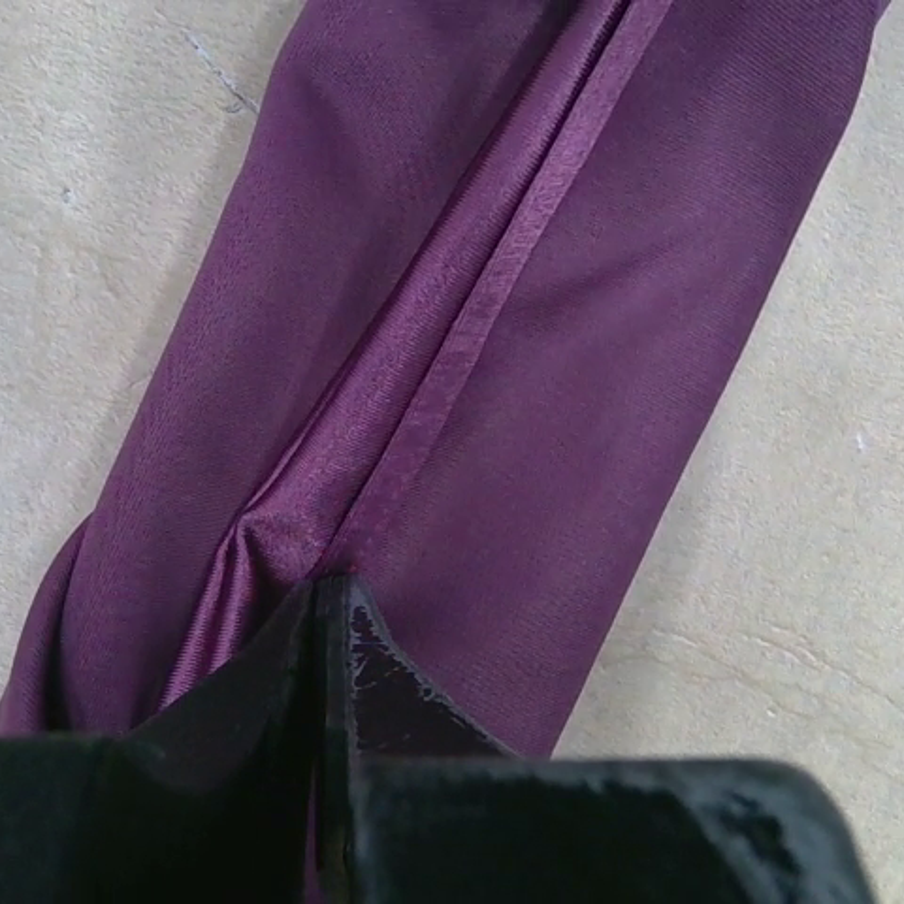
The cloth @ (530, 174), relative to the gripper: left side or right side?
Right

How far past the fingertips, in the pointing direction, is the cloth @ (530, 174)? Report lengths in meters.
Approx. 0.05 m

